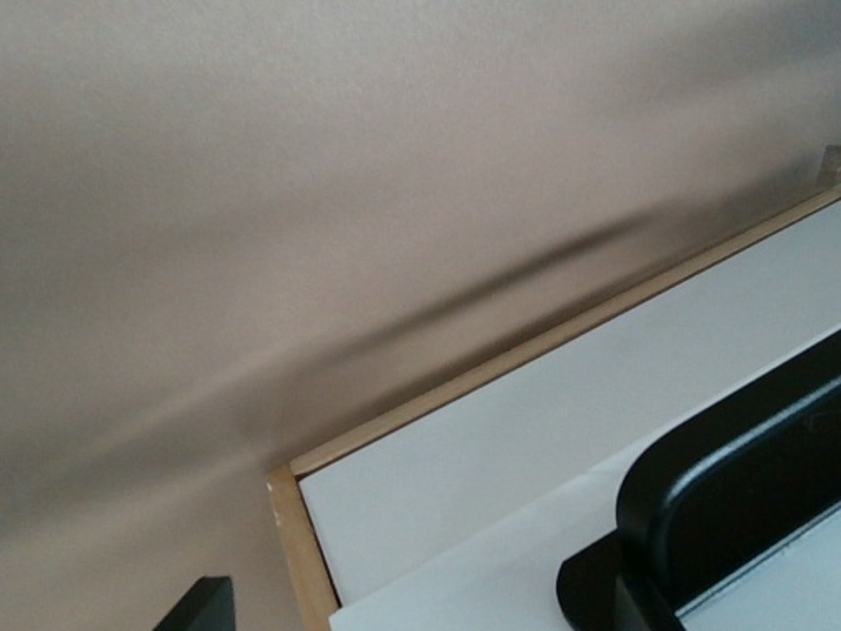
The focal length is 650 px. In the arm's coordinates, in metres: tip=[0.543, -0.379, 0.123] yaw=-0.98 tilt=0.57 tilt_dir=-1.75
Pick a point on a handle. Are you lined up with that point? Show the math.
Handle: pixel (796, 452)
Going straight down, the gripper lands at: (311, 363)
Gap right in the image ≈ 0.086 m
Gap up in the image ≈ 0.034 m (measured in the arm's xy plane; from this camera angle, the point appears below the landing spot)
Image right, in the arm's axes = (cos(yaw), sin(yaw)) = (cos(-0.98), sin(-0.98)) = (0.557, -0.830)
Image up, in the arm's axes = (-sin(yaw), cos(yaw)) = (0.830, 0.557)
Move = gap right · image right + gap up · image up = 0.086 · (0.557, -0.830) + 0.034 · (0.830, 0.557) = (0.076, -0.052) m
New position = tip + move = (0.543, -0.379) + (0.076, -0.052) = (0.619, -0.431) m
Length of the move = √(0.076² + (-0.052)²) = 0.092 m
Lined up (within 0.02 m)? 0.092 ≥ 0.02, so no
